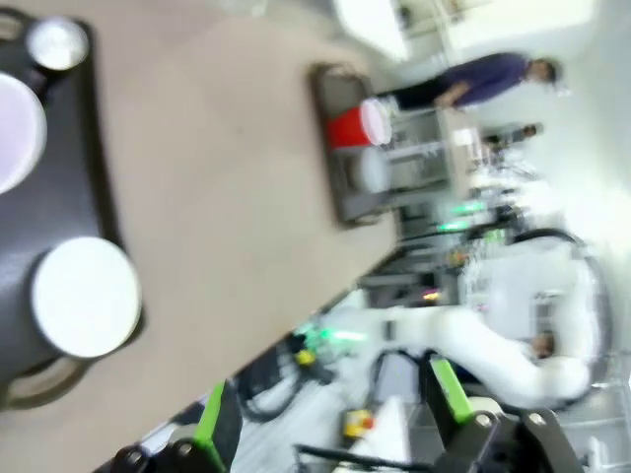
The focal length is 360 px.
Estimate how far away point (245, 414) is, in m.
0.681
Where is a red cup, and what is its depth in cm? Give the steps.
Pixel: (362, 125)
Opposite edges: (357, 106), (360, 145)
Size in pixels = √((360 − 357)² + (145 − 106)²) = 39 px
Physical size ≈ 8.5 cm
Distance = focal length × physical size ÷ size in pixels = 360 × 8.5 ÷ 39 = 78.5 cm
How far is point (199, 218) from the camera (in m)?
0.480
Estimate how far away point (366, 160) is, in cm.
80.9
